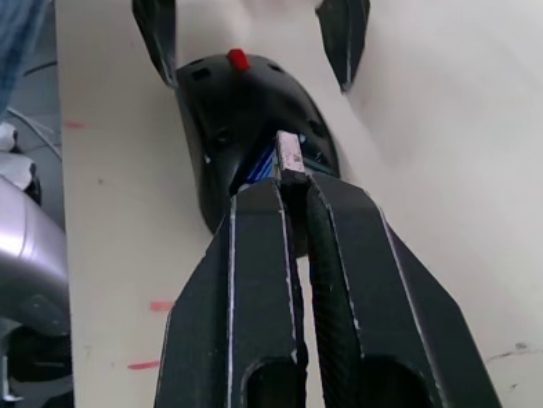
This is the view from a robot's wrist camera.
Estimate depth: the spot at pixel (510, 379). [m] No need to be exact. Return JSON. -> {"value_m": 0.20}
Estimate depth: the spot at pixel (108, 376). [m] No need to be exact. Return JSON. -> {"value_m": 0.18}
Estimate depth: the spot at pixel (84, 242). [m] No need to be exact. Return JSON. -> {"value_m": 0.20}
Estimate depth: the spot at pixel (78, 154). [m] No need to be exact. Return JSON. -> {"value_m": 0.23}
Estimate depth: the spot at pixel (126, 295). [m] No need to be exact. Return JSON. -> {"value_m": 0.20}
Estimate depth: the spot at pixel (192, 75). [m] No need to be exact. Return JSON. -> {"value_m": 0.24}
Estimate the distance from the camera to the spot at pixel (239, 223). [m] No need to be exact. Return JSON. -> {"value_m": 0.08}
